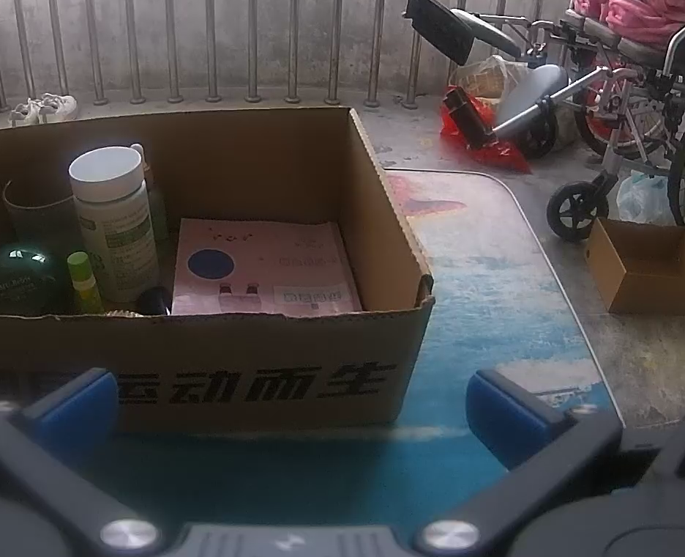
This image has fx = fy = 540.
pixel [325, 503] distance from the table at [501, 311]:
21.7 cm
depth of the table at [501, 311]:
42.5 cm
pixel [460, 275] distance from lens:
45.6 cm
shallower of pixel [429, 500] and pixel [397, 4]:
pixel [429, 500]
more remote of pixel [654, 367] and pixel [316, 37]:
pixel [316, 37]
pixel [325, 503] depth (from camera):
29.1 cm
